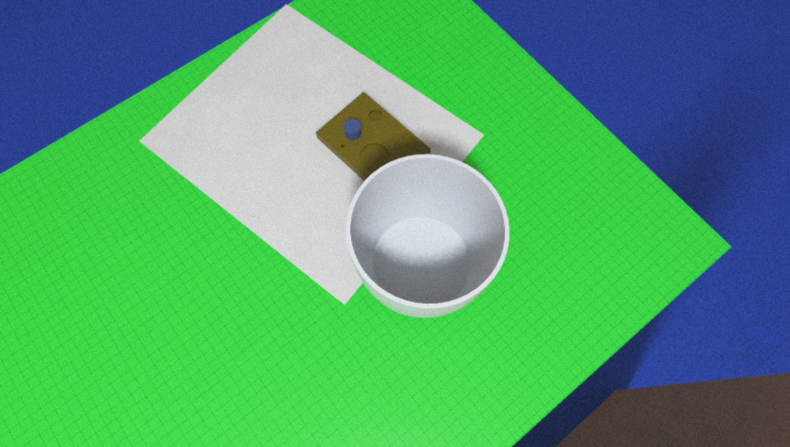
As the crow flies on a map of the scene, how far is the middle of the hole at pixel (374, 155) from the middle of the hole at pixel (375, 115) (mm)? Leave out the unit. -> 53
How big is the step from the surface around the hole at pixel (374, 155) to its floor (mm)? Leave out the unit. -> 4
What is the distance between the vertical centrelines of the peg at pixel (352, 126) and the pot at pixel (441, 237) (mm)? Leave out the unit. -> 171
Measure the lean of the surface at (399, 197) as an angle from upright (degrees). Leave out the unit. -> 10
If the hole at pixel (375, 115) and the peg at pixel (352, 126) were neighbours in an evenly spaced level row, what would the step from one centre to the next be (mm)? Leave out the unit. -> 35
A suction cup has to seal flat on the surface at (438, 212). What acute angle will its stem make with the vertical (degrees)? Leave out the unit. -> 72
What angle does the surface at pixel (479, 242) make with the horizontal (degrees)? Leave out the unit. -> 77
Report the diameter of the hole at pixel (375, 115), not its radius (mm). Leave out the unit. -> 16
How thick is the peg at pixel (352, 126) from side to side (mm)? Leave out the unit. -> 19
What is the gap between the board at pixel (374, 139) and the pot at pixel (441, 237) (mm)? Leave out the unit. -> 28
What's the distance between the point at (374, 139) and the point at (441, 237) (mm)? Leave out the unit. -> 138
